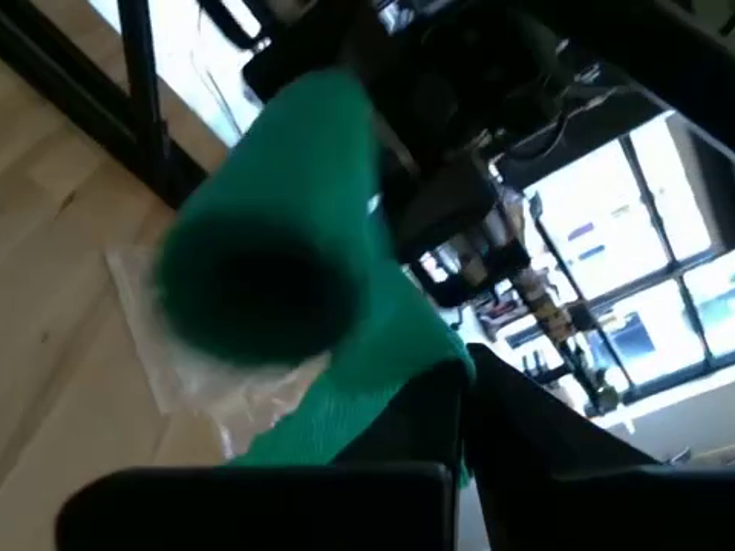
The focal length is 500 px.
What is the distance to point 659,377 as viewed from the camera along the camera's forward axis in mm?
4357

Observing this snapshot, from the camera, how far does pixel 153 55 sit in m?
0.478

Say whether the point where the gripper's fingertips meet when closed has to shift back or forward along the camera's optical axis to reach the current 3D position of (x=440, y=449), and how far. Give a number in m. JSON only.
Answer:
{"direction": "back", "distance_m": 0.046}

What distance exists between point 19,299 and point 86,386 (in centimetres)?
8.1

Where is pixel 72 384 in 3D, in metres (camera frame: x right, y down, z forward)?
(-0.220, 0.082, 0.394)

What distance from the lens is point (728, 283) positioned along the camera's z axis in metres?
3.843

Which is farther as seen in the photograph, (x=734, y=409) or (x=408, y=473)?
(x=734, y=409)

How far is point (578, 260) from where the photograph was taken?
3.960m

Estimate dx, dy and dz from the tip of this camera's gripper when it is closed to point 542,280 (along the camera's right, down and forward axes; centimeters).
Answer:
(84.7, 0.7, 226.5)

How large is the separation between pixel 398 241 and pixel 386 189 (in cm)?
2.3

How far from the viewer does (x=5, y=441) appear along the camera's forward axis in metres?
0.344

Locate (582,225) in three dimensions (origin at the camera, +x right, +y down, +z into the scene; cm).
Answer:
(172.8, -40.0, 381.6)

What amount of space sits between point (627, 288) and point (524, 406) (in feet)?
14.765

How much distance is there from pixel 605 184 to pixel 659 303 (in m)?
1.232

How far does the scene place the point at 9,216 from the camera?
417 mm

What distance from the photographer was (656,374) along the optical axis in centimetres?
434.9

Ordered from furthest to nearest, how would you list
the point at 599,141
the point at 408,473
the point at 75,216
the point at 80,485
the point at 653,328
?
the point at 653,328 → the point at 599,141 → the point at 75,216 → the point at 80,485 → the point at 408,473

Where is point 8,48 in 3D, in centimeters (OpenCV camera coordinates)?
(-32.2, -20.5, 48.0)

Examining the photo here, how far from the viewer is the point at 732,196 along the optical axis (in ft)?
11.366

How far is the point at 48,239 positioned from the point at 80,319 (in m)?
0.072

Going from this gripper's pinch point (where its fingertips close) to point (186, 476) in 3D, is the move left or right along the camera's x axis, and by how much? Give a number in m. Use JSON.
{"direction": "left", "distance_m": 0.035}

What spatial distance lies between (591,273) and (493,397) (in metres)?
4.327

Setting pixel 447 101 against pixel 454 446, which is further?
pixel 447 101

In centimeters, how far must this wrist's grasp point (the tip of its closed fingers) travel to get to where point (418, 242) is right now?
11.2

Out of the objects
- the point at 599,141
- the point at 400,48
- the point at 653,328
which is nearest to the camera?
the point at 400,48

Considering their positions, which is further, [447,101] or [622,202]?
[622,202]

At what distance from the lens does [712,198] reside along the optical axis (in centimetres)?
350.2
